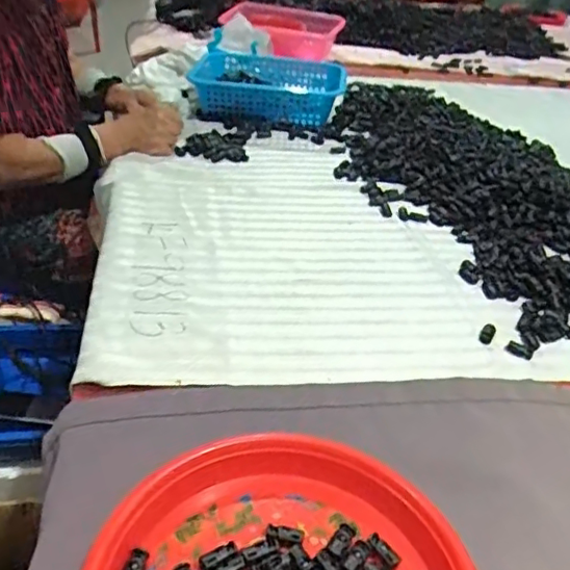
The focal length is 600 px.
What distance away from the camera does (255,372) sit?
0.58 meters

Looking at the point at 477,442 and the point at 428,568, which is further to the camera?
the point at 477,442

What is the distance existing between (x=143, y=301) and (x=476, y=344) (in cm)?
37.2

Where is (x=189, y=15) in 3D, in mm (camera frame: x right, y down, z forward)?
(-270, -766, 1695)

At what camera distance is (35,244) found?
3.231 feet

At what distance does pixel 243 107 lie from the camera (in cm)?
117.0

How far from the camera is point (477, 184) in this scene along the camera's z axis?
94.1 cm

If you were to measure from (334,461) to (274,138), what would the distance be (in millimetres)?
765

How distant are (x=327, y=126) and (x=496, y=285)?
54.5 centimetres

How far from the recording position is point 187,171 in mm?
956

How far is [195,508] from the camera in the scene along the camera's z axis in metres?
0.46

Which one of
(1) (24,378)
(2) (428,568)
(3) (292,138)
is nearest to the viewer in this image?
(2) (428,568)

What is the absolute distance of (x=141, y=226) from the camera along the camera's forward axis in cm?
80.4

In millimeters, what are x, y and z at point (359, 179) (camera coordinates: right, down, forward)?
(120, -171, 968)

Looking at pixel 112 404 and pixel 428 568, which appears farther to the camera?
pixel 112 404

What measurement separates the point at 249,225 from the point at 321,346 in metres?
0.26

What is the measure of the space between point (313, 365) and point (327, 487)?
0.514ft

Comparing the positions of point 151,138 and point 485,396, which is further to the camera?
point 151,138

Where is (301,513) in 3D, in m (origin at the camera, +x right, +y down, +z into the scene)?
(0.012, 0.175, 0.459)

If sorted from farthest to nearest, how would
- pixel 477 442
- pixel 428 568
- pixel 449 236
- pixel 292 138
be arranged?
pixel 292 138
pixel 449 236
pixel 477 442
pixel 428 568

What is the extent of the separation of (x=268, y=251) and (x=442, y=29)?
59.15 inches

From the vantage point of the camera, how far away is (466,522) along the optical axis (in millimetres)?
460

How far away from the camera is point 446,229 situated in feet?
2.83
